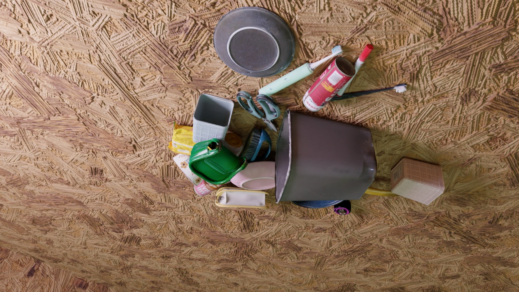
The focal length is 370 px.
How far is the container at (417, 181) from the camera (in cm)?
103.1
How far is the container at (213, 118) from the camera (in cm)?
95.9
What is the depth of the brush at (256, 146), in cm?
104.0
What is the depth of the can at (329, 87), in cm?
82.9
